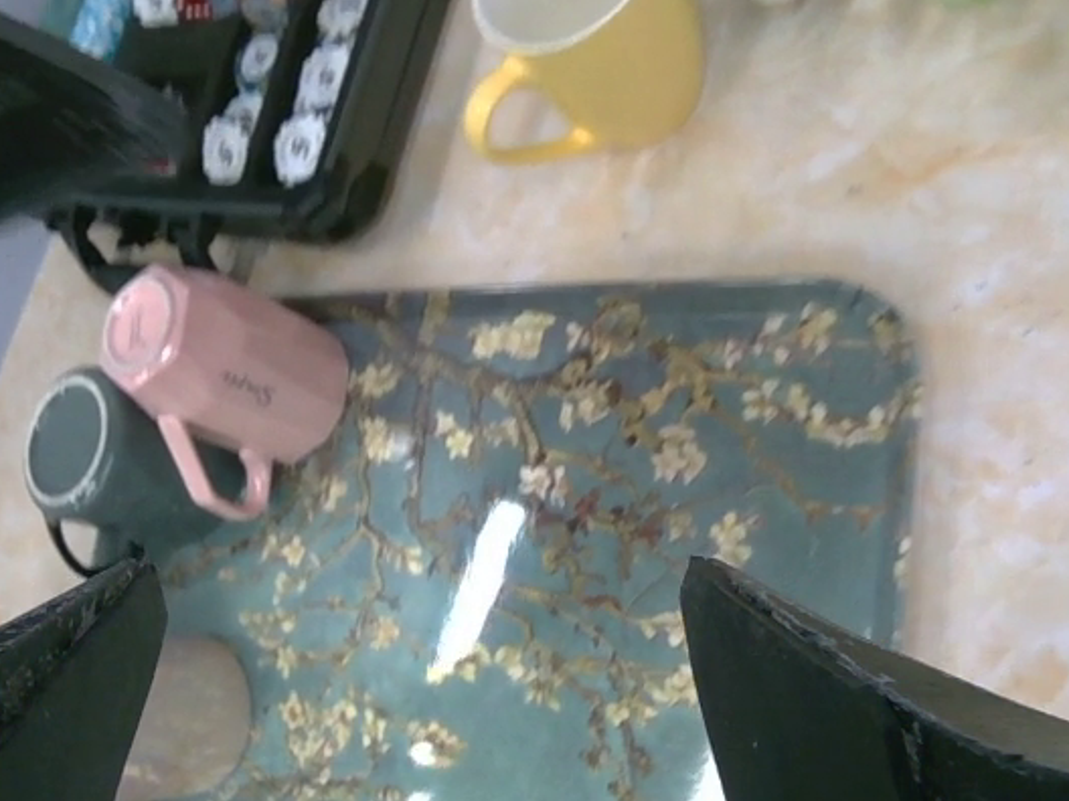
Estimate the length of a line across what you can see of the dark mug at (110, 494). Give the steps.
True span ≈ 11.5 cm
Edges: (44, 395), (153, 559)
Span in pixels = √((153 - 44)² + (559 - 395)²) = 197 px
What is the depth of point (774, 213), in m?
0.386
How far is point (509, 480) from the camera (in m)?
0.419
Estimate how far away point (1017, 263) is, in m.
0.333
